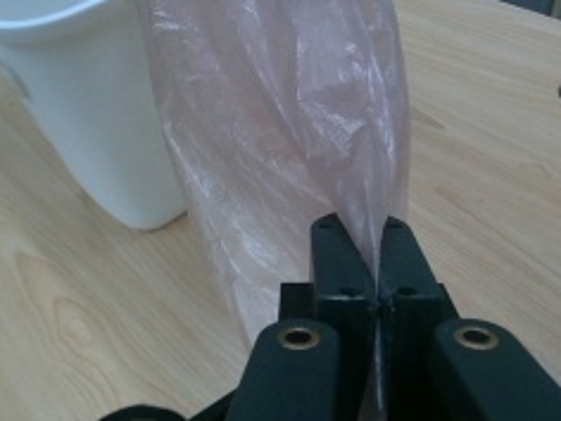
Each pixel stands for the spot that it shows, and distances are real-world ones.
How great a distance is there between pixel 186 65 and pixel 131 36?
109 mm

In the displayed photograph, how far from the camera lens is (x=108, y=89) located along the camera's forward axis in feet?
0.878

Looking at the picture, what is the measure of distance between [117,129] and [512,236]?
0.238m

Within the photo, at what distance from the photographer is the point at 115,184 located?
31.7 cm

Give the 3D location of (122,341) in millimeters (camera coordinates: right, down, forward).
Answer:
(-90, 75, 300)

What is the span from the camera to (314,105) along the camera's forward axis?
14.0 cm

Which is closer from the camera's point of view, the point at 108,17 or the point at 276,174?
the point at 276,174

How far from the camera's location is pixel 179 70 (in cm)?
16.5

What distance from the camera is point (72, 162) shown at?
31.8cm

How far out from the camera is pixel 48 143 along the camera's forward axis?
0.440m

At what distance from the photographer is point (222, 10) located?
0.517ft

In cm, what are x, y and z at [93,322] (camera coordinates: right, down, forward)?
(-11.0, 6.7, 31.2)

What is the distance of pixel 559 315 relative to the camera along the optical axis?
0.877ft

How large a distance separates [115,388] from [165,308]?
0.053 m

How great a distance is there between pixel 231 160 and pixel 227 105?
16 millimetres

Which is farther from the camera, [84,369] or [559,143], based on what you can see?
[559,143]

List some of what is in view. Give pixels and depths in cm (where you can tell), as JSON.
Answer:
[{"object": "bin", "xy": [79, 67], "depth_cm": 25.4}, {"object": "film", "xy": [284, 91]}]

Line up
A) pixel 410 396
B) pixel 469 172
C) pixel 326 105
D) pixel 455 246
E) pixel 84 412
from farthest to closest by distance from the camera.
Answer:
pixel 469 172 > pixel 455 246 > pixel 84 412 > pixel 326 105 > pixel 410 396
